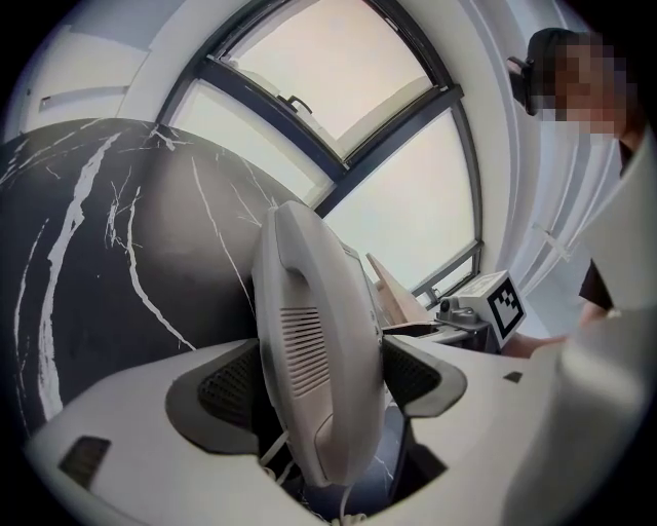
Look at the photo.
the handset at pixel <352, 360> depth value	0.079 m
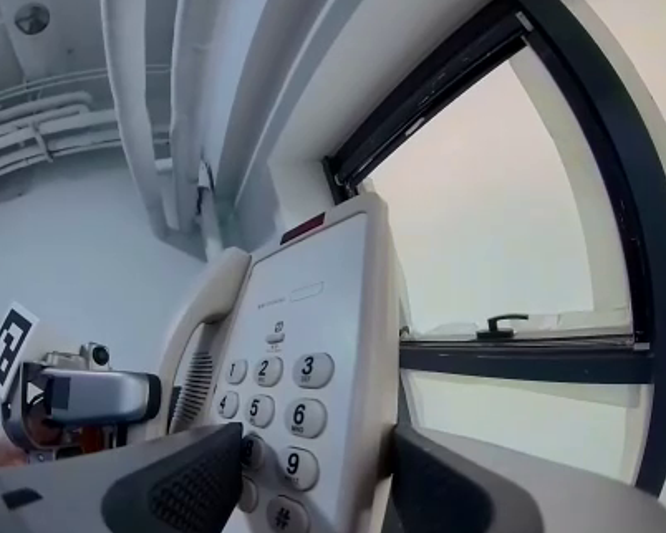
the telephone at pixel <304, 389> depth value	0.089 m
